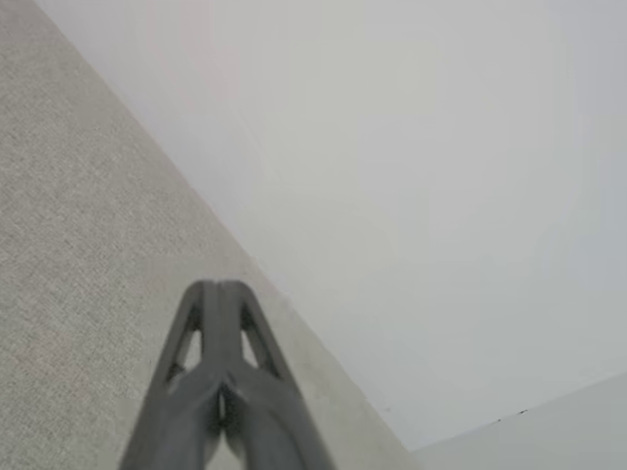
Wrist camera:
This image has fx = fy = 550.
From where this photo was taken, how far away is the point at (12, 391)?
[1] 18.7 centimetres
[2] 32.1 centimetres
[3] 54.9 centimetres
1

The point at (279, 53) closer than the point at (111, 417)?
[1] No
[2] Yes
1

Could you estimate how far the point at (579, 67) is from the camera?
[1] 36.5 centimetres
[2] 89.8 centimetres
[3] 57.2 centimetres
3

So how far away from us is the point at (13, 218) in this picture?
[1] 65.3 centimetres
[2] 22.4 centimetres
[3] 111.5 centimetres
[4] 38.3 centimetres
2

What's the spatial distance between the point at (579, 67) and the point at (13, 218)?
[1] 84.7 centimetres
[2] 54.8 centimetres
2

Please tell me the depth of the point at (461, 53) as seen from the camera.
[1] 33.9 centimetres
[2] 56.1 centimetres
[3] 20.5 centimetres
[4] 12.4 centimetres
2

